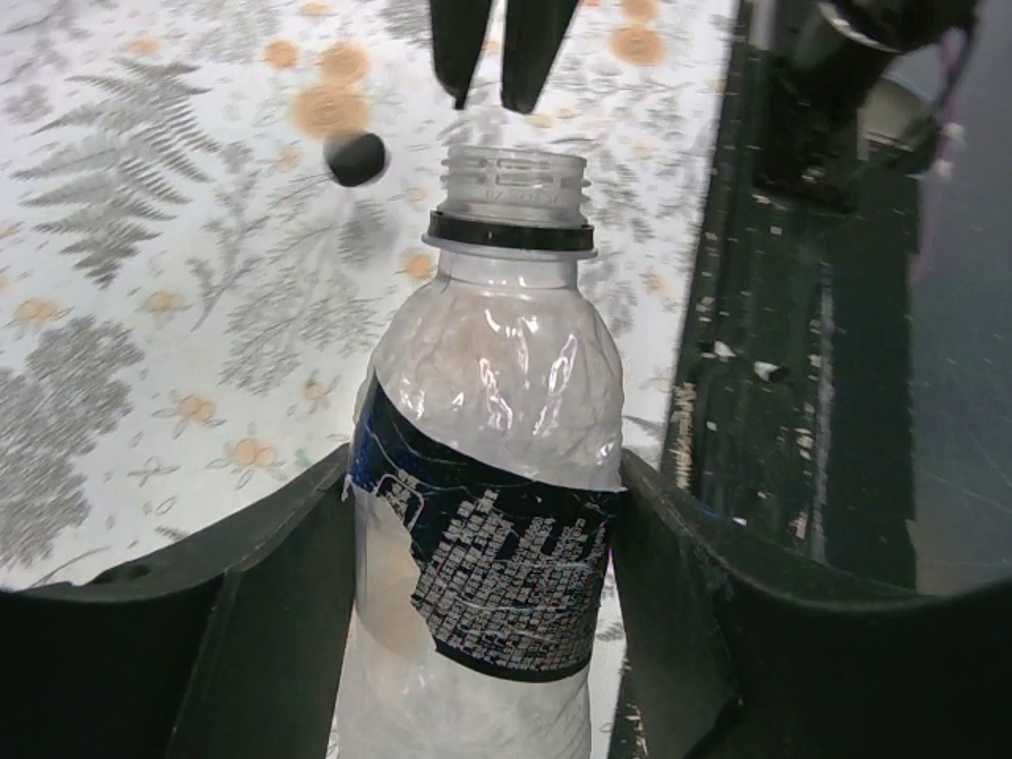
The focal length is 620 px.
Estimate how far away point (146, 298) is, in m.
0.313
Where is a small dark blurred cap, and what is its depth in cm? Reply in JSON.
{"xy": [356, 155], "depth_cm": 35.0}
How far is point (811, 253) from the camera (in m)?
0.386
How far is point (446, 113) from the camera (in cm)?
38.5
